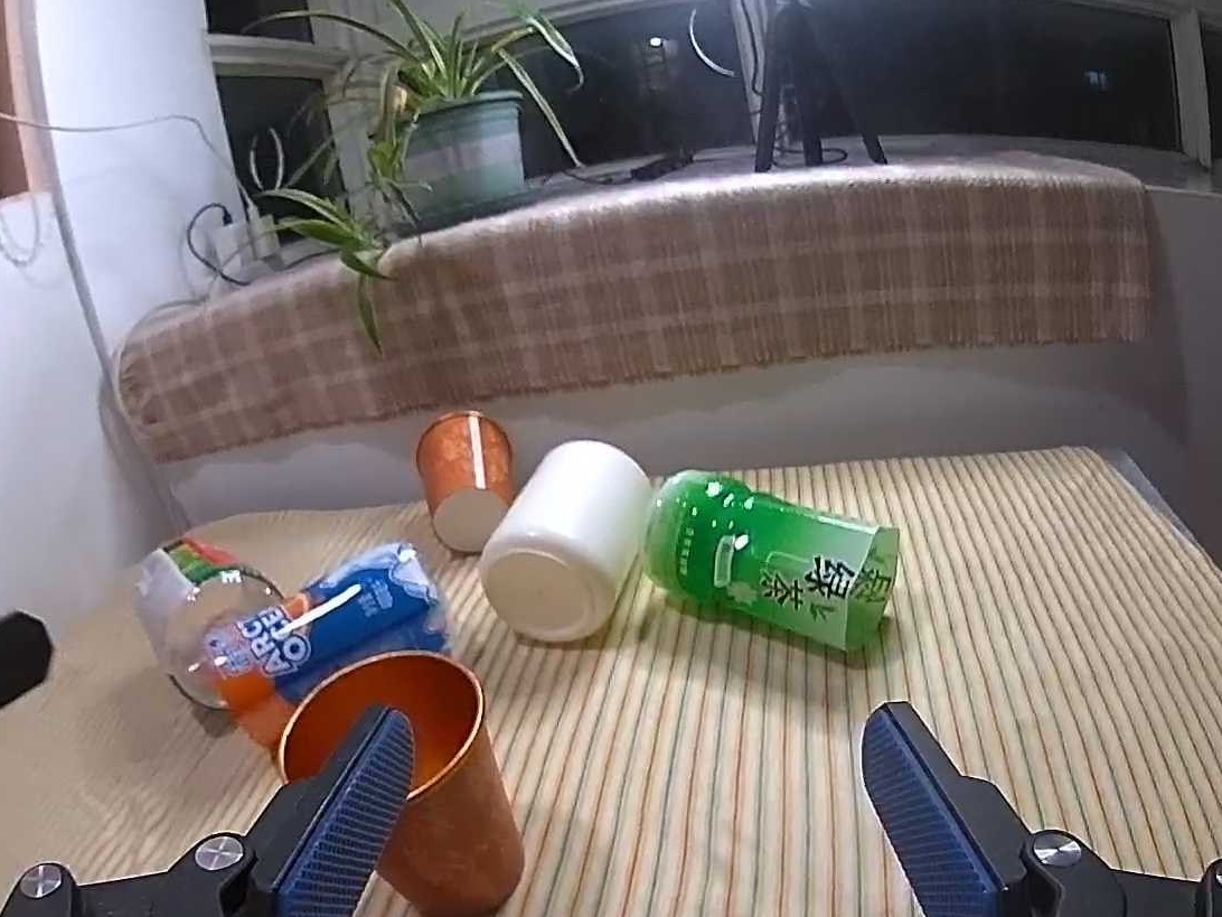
Rebuilding this photo as paper cutout layers, should the green tea bottle at (797, 567) be placed in front of the copper-orange metal cup at (461, 456)?
A: no B: yes
Answer: B: yes
If some code reports x(the copper-orange metal cup at (461, 456)) < x(the green tea bottle at (797, 567)) for this photo, which way across the image, right or left, does its x-axis run?
A: right B: left
Answer: A: right
Which way, left or right, would the copper-orange metal cup at (461, 456) travel in the picture if someone kicked it straight away from the green tea bottle at (797, 567)?
A: right B: left
Answer: B: left
A time-of-flight sensor at the camera times light round trips. Which gives the longer round trip: the copper-orange metal cup at (461, 456) or the green tea bottle at (797, 567)?
A: the green tea bottle B: the copper-orange metal cup
Answer: B: the copper-orange metal cup
